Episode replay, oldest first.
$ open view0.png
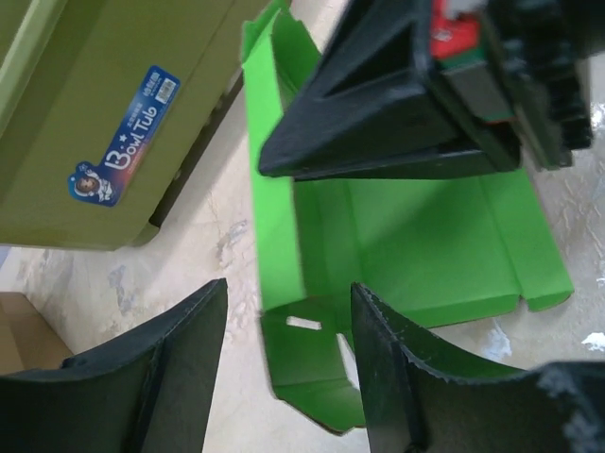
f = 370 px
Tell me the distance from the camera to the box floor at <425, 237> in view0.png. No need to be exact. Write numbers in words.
twenty-two centimetres
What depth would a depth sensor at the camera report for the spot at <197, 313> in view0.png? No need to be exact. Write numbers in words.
eleven centimetres
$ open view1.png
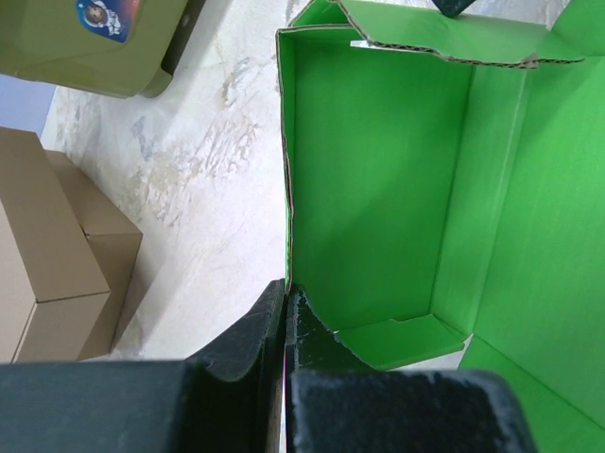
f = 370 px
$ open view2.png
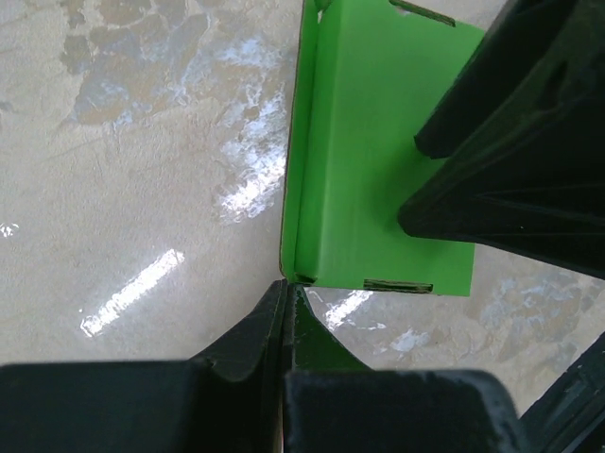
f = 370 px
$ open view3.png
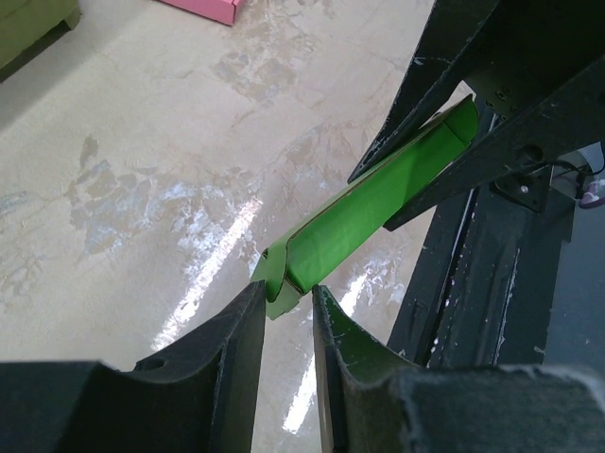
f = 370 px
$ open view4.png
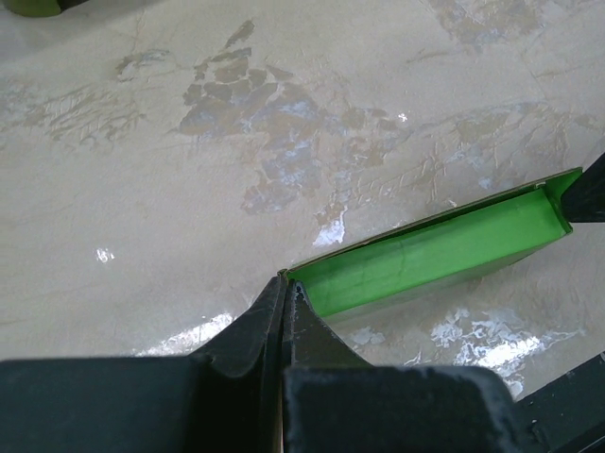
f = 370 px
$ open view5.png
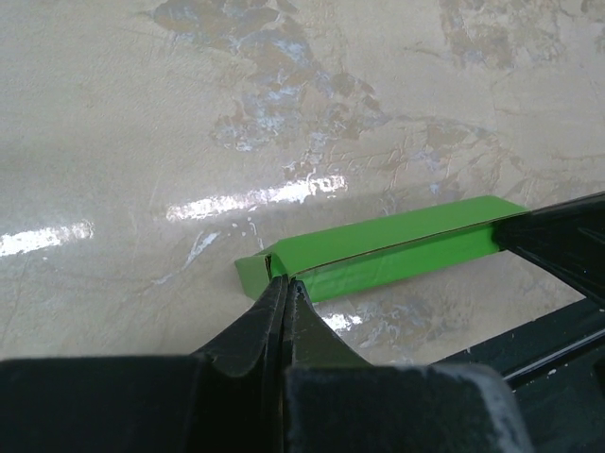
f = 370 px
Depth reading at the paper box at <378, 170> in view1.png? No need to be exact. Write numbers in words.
fifteen centimetres
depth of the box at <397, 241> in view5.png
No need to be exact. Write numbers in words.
sixteen centimetres
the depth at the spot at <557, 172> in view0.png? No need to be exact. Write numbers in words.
twenty centimetres
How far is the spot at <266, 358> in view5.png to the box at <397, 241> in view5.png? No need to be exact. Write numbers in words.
ten centimetres
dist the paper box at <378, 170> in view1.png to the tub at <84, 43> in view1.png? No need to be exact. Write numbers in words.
twenty-nine centimetres
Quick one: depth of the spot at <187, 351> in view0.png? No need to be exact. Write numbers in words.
ten centimetres
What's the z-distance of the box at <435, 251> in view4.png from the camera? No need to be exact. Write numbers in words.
sixteen centimetres
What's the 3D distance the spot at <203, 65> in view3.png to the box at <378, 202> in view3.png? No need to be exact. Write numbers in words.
thirty-three centimetres
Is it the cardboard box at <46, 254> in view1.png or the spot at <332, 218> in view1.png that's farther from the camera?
the cardboard box at <46, 254> in view1.png
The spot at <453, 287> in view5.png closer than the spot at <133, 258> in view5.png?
no
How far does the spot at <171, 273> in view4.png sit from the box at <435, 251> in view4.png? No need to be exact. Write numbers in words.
seventeen centimetres
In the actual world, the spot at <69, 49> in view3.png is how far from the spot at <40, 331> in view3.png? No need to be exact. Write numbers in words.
twenty-eight centimetres
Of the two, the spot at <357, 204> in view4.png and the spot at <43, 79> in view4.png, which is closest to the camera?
the spot at <357, 204> in view4.png
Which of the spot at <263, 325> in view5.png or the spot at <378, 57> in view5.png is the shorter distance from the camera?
the spot at <263, 325> in view5.png
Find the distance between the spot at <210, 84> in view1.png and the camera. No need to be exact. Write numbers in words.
thirty-six centimetres
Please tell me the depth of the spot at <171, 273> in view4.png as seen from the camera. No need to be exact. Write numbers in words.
twenty-five centimetres
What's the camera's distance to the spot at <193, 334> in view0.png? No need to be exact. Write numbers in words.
ten centimetres
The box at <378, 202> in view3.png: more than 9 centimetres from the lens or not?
yes
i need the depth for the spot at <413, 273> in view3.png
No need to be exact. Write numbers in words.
thirty-seven centimetres
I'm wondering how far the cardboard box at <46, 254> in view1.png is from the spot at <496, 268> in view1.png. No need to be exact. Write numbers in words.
thirty-seven centimetres
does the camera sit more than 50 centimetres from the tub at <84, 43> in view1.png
no
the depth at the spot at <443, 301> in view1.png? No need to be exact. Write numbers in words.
sixteen centimetres
